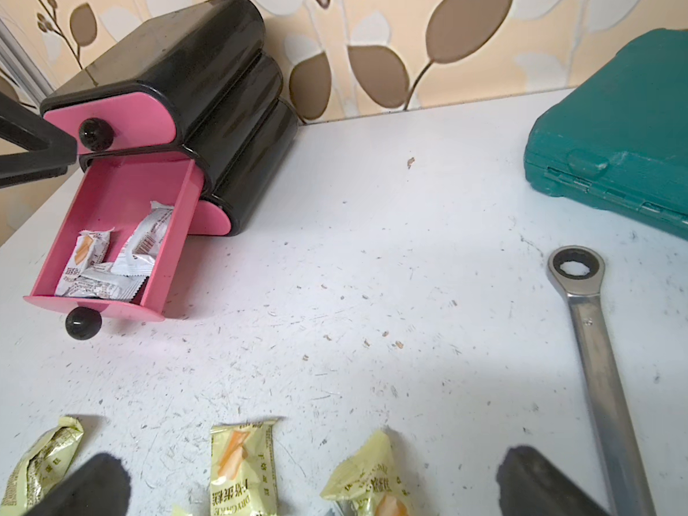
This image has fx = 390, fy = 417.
To be in line with the wrench @ [628, 487], the fingertips should slide seventeen centimetres right.
The wrench @ [628, 487] lies at roughly twenty-one centimetres from the camera.
In the wrist view, the vertical jog that puts the tool tip in line with the wrench @ [628, 487] is eleven centimetres down.
